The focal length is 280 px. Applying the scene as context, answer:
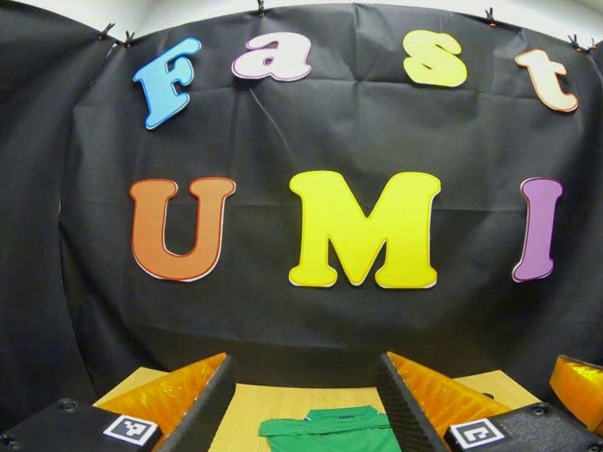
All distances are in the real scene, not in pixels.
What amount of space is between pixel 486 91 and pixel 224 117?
1.937 feet

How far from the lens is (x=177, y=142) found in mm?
487

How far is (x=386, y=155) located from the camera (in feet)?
1.547

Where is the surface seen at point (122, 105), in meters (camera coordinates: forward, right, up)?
(0.488, -0.419, 0.325)

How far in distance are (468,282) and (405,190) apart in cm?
24.4

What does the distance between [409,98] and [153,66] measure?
58.7 centimetres

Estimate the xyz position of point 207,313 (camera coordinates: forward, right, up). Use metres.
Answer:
(0.480, -0.182, -0.186)

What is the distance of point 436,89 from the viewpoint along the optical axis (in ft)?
1.548

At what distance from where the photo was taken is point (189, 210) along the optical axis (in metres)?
0.485

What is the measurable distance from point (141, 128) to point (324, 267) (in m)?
0.503

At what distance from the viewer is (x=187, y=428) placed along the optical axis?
0.069 m

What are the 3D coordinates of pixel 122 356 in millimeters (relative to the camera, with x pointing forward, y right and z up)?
(478, -430, -335)

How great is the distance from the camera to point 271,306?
0.478 m

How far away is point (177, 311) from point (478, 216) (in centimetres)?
63.8

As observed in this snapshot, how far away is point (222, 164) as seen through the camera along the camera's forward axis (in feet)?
1.588

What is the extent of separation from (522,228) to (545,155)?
22.6 cm

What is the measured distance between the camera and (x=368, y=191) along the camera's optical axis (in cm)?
47.3

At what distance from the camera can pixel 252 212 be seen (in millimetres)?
482
